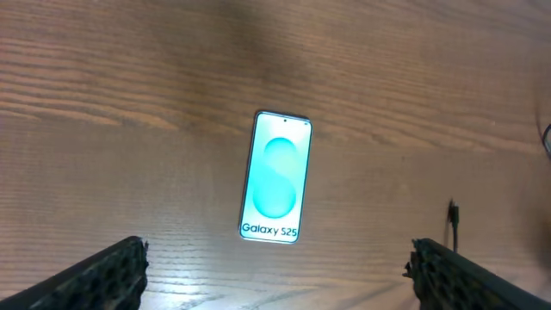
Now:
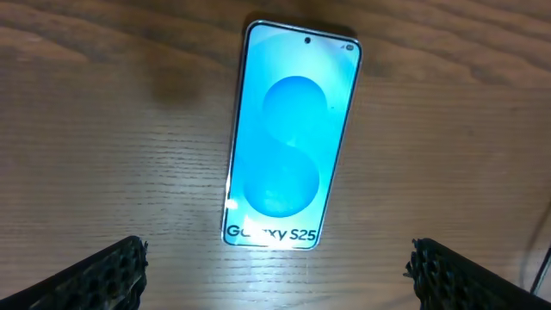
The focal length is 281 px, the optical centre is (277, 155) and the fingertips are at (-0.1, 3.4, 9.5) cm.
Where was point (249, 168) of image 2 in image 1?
[256, 187]
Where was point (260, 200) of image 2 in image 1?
[262, 207]
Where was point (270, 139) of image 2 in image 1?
[268, 170]
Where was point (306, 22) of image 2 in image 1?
[284, 113]
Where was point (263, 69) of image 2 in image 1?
[263, 133]
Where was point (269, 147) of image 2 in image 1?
[268, 175]
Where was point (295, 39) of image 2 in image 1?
[279, 120]
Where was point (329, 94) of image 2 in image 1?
[297, 147]
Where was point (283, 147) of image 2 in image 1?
[275, 175]
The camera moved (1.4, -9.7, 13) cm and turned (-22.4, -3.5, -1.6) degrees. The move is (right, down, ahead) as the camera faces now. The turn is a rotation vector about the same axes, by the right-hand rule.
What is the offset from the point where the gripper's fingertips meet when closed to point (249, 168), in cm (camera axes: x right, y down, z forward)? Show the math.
In image 1: (256, 187)
Lens distortion: small
Corrected for the turn = (256, 187) rotated by (22.4, 3.5, 1.6) degrees = (274, 75)
Disparity in y = 75 − 168 = -93 px
Pixels from centre = 75 − 155 = -80 px
Depth = (focal length × move down − pixels from centre × move ahead) / disparity = (281 × (-9.7) − (-80) × 13) / (-93) = (-2725.7 − (-1040)) / (-93) = -1685.7 / (-93) = 18.1 cm
Right of the camera = (x − centre x) × depth / focal length = (249 − 277) × 18.1 / 281 = -1.8 cm
Down from the camera = (y − centre y) × depth / focal length = (168 − 155) × 18.1 / 281 = 0.8 cm
Offset = (right, down, depth) − fingertips = (-1.8, 0.8, 18.1) − (-0.1, 3.4, 9.5) = (-1.7, -2.6, 8.6) cm
Would the fingertips close on that exact spot? no
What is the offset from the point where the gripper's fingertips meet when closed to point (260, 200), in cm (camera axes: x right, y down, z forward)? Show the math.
In image 1: (262, 207)
Lens distortion: small
Corrected for the turn = (262, 207) rotated by (22.4, 3.5, 1.6) degrees = (279, 95)
Disparity in y = 95 − 200 = -105 px
Pixels from centre = 95 − 155 = -60 px
Depth = (focal length × move down − pixels from centre × move ahead) / disparity = (281 × (-9.7) − (-60) × 13) / (-105) = (-2725.7 − (-780)) / (-105) = -1945.7 / (-105) = 18.5 cm
Right of the camera = (x − centre x) × depth / focal length = (260 − 277) × 18.5 / 281 = -1.1 cm
Down from the camera = (y − centre y) × depth / focal length = (200 − 155) × 18.5 / 281 = 3.0 cm
Offset = (right, down, depth) − fingertips = (-1.1, 3.0, 18.5) − (-0.1, 3.4, 9.5) = (-1.0, -0.4, 9.0) cm
Would the fingertips close on that exact spot? no
